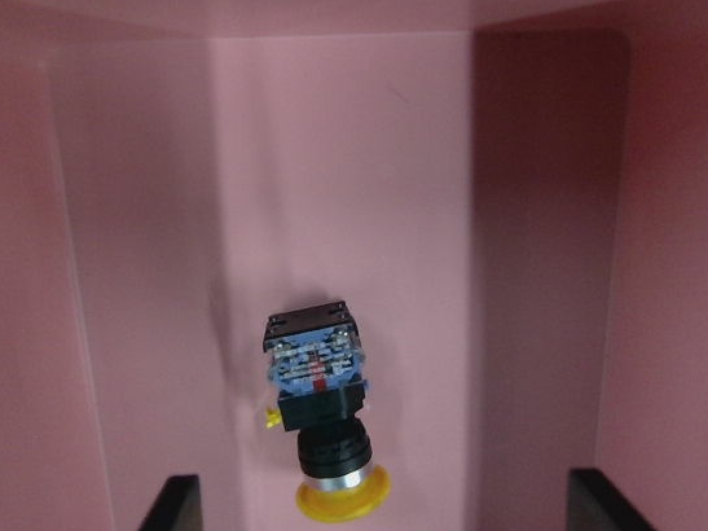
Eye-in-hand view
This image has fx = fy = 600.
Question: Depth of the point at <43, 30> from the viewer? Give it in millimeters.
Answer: about 184 mm

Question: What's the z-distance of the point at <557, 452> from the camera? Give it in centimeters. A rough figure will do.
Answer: about 27 cm

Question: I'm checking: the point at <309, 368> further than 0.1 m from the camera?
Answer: yep

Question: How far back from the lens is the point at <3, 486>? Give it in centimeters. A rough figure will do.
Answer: about 17 cm

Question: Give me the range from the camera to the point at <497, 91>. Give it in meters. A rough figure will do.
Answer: about 0.23 m

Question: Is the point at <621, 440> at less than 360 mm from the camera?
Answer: yep

